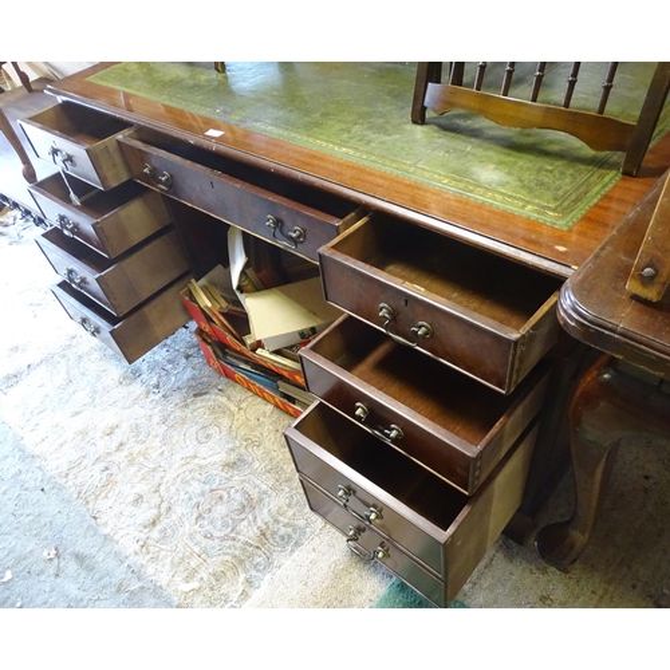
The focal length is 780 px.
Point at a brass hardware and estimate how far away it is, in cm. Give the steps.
Location: (414, 330)
Endpoints: (379, 315), (426, 338)
Span in pixels = √((426 - 379)² + (338 - 315)²) = 52 px
True span ≈ 8.9 cm
Distance from the camera = focal length × true span / span in pixels = 780 × 8.9 / 52 = 133.5 cm
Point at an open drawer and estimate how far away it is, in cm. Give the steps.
Location: (240, 193)
Endpoints: (119, 142), (342, 231)
Span in pixels = √((342 - 119)² + (231 - 142)²) = 240 px
True span ≈ 50.7 cm
Distance from the camera = focal length × true span / span in pixels = 780 × 50.7 / 240 = 164.8 cm
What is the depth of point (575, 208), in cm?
133.0
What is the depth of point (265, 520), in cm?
189.2
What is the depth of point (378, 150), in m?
1.52
